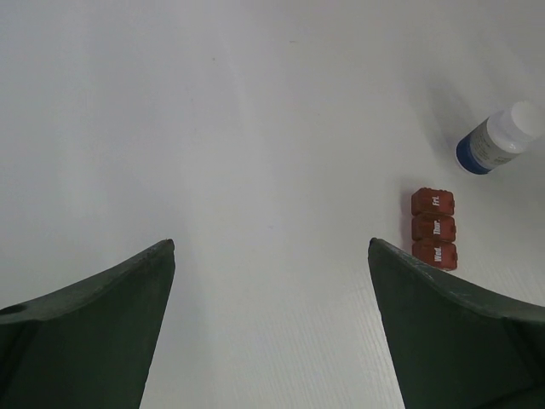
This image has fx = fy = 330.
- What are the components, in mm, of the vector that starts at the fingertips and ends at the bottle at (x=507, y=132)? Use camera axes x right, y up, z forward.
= (231, 91, 175)
